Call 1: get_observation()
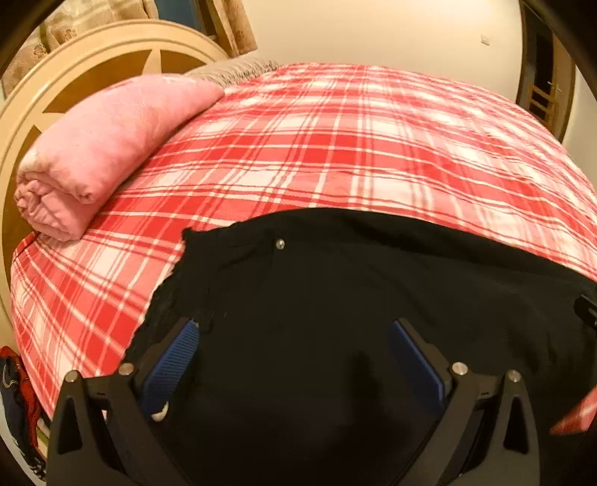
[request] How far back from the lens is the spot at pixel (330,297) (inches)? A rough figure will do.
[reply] 6
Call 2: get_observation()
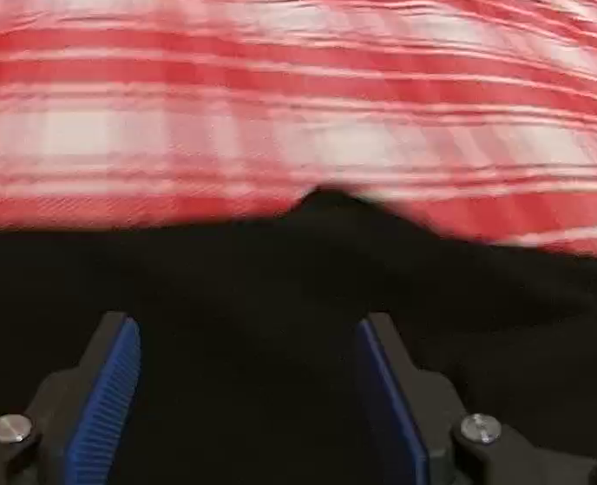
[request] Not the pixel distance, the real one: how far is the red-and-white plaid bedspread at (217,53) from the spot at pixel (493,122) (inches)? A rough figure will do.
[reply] 8
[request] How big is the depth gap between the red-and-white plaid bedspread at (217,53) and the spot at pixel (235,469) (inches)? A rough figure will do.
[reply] 7
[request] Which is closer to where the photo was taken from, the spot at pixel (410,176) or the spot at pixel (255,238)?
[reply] spot at pixel (255,238)
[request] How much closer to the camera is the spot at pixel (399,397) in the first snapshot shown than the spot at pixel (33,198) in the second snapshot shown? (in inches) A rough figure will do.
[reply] 4
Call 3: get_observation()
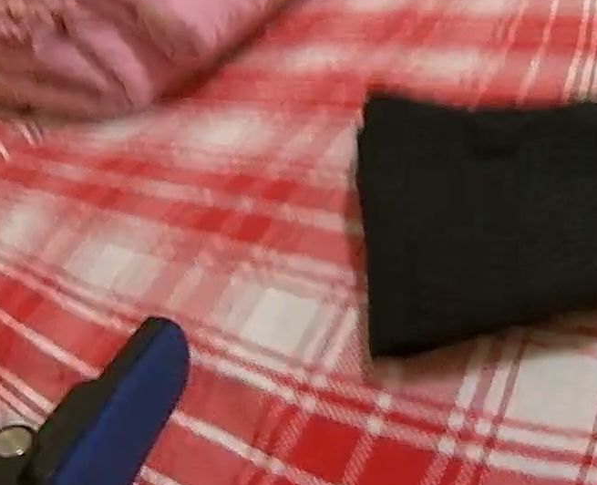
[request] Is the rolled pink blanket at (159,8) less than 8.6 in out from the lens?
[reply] no
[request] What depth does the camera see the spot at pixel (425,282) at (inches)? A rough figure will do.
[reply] 11
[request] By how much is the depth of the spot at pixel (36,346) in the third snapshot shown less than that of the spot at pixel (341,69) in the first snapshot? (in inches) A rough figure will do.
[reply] 11
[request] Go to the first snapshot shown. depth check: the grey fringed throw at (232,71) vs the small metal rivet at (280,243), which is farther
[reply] grey fringed throw
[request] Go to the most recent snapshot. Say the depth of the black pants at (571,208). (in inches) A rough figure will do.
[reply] 12
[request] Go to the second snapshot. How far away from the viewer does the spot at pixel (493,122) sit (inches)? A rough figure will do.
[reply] 14
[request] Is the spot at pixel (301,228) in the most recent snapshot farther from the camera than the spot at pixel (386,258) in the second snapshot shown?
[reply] yes
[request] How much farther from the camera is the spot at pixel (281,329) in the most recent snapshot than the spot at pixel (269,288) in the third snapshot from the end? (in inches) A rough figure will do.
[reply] 6
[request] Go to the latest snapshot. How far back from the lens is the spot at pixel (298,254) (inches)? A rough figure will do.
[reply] 14
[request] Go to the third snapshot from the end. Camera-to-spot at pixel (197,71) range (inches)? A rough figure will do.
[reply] 25
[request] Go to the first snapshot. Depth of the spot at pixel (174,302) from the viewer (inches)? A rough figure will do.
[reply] 7
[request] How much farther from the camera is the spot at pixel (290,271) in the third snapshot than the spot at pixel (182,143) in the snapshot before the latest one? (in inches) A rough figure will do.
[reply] 3
